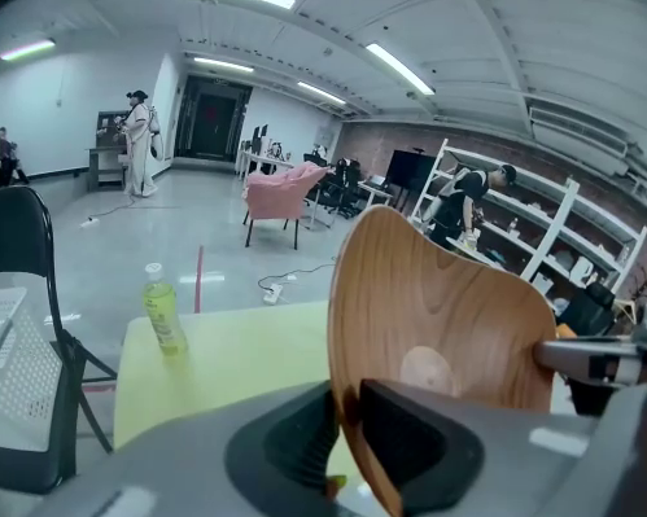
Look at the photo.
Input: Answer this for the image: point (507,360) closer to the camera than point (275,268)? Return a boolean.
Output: True
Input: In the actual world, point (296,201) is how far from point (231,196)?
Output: My estimate is 1.98 m.
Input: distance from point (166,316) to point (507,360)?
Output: About 0.53 m.
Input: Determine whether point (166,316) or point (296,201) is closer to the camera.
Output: Point (166,316) is the nearer one.
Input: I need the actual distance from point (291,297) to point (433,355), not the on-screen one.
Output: The distance is about 1.26 m.
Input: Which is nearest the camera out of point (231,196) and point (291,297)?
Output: Point (291,297), it seems.
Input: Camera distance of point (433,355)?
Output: The camera is 0.14 m from point (433,355).
